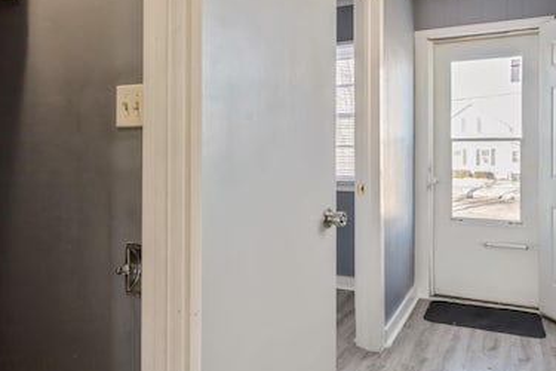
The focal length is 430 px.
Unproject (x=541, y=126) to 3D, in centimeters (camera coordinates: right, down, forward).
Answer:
(180, -40, 272)

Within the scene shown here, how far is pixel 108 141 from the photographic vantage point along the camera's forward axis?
3.91ft

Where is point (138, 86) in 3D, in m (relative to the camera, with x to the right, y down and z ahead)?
(-0.35, -0.25, 1.11)

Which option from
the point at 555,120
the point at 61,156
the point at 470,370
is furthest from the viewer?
the point at 555,120

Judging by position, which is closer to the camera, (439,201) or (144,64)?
(144,64)

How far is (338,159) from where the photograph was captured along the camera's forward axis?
365 centimetres

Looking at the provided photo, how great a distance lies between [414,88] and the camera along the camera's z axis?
3147mm

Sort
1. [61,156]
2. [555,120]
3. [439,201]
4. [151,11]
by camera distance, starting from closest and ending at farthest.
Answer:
[151,11] → [61,156] → [555,120] → [439,201]

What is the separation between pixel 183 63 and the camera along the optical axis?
2.94 feet

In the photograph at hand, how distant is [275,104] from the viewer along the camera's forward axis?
1.10 meters

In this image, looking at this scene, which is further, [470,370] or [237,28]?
[470,370]

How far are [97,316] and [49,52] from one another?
77 cm

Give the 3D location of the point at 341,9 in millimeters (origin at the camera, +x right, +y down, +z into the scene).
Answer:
(552, -1501, 3523)

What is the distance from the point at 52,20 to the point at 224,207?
2.71 feet

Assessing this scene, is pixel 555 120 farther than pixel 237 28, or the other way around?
pixel 555 120

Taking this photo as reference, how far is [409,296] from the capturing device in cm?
311

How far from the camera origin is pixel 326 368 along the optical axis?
1423 mm

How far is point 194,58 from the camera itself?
89 cm

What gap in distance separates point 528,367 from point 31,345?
2249 millimetres

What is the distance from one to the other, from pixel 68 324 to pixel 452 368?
1.84 metres

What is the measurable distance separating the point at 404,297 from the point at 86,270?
7.44 feet

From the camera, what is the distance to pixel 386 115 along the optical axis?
2.46 m

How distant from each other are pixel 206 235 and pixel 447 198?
2.71 m
